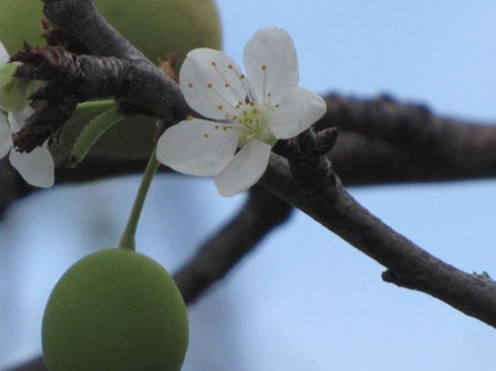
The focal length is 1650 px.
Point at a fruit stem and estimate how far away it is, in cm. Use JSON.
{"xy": [139, 203], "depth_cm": 21.7}
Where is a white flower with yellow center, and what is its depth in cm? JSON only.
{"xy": [239, 112], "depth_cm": 20.1}
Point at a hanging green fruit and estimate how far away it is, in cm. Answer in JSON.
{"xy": [114, 330], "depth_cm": 20.9}
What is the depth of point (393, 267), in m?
0.193
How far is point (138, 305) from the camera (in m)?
0.210
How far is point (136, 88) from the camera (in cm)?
19.0
